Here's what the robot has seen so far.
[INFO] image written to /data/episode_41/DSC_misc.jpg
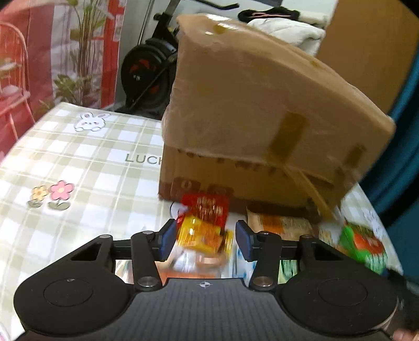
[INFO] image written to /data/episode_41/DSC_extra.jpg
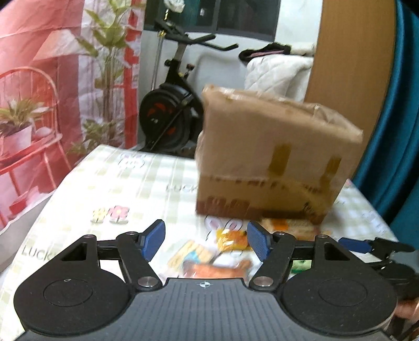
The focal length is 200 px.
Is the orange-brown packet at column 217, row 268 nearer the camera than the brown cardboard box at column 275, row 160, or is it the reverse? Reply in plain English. Depth-wise, of the orange-brown packet at column 217, row 268 and the brown cardboard box at column 275, row 160, the nearer is the orange-brown packet.
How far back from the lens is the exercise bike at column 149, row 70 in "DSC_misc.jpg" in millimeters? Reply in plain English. Measured from the camera, the exercise bike at column 149, row 70 in "DSC_misc.jpg" is 1060mm away.
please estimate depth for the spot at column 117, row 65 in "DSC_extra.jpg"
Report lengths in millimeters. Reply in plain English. The camera sees the spot at column 117, row 65 in "DSC_extra.jpg" at a depth of 821mm.
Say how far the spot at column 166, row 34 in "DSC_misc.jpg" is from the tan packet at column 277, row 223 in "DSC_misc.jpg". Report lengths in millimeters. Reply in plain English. Taking depth into account, the spot at column 166, row 34 in "DSC_misc.jpg" and the tan packet at column 277, row 223 in "DSC_misc.jpg" are 1153mm apart.
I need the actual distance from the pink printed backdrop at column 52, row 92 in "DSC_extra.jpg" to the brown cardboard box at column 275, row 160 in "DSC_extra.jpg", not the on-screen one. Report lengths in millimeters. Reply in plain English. Going straight from the pink printed backdrop at column 52, row 92 in "DSC_extra.jpg" to the brown cardboard box at column 275, row 160 in "DSC_extra.jpg" covers 875mm.
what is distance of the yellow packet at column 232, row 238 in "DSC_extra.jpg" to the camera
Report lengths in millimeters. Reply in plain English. The camera sees the yellow packet at column 232, row 238 in "DSC_extra.jpg" at a depth of 332mm.
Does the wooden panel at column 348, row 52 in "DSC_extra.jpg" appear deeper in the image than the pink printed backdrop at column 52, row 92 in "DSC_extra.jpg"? no
